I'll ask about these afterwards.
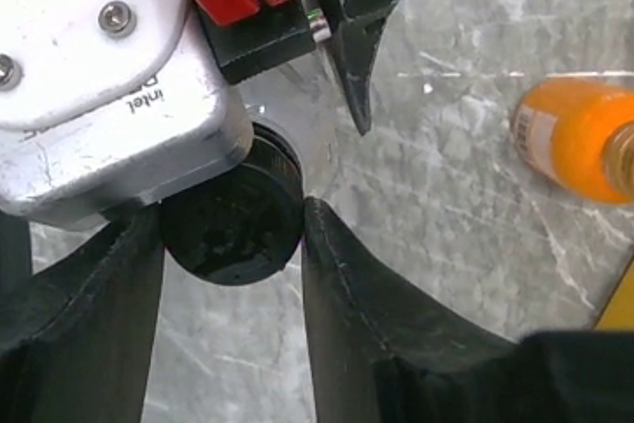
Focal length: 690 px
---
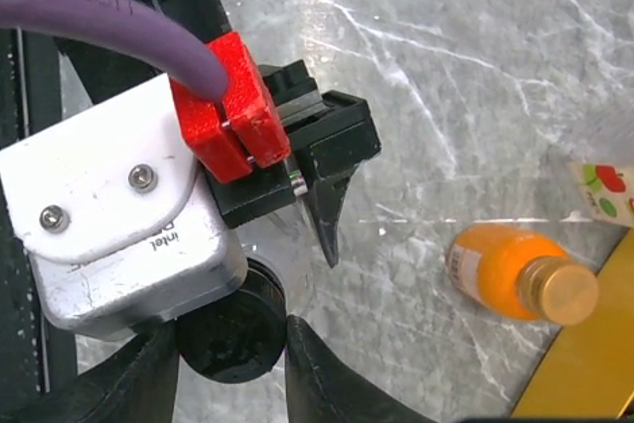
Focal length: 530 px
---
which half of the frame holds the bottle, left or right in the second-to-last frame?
right

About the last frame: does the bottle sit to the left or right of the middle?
right

